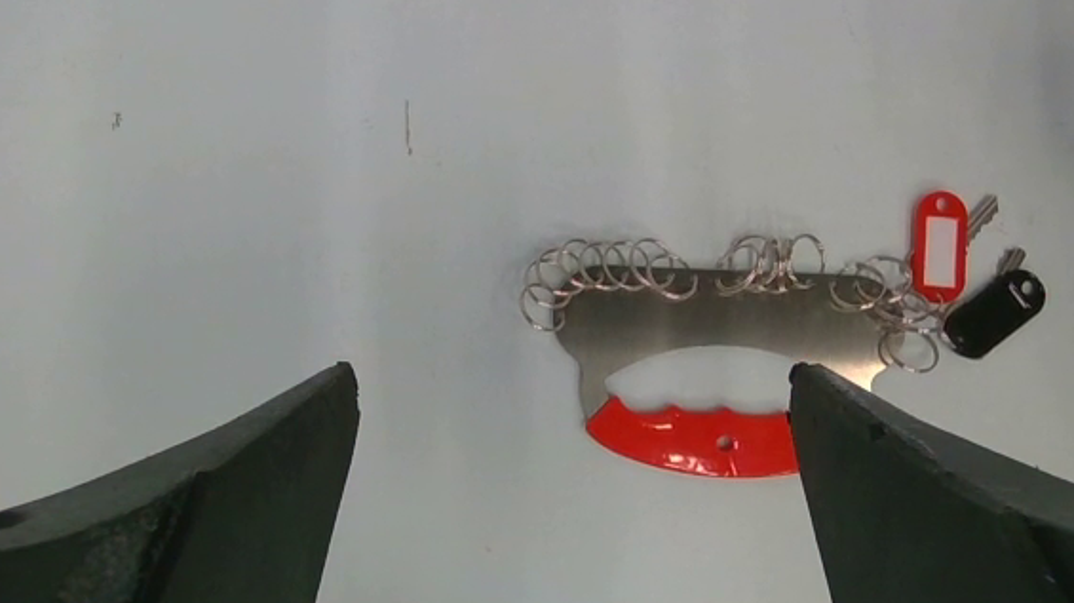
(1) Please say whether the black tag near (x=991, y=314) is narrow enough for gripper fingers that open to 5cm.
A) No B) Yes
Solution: B
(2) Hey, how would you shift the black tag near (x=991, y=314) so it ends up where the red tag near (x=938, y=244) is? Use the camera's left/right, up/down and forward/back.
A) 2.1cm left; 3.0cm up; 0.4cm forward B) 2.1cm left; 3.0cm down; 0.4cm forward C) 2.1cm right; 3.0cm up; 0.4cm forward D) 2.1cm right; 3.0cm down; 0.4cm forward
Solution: A
